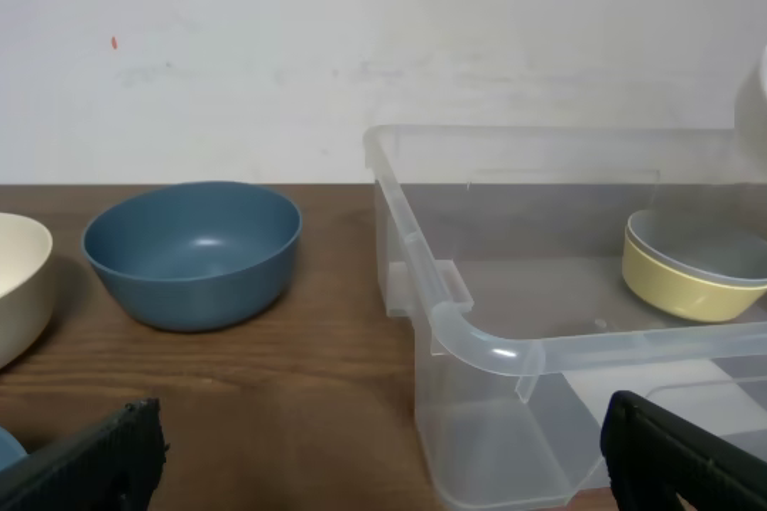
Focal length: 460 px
In this picture, how far from the camera is the container at column 507, row 200? In inches, please.
In this image, the depth of the container at column 507, row 200 is roughly 16.4 inches.
Say whether the blue bowl at column 189, row 249 is less than 31 inches from the pincer tips. Reply YES or NO.
YES
Does the yellow bowl at column 693, row 298 lie closer than 8.5 inches to the tips of the claw? Reply YES or NO.
NO
Looking at the image, is the container at column 507, row 200 situated on the gripper's left or right?
Relative to the gripper, the container at column 507, row 200 is on the right.
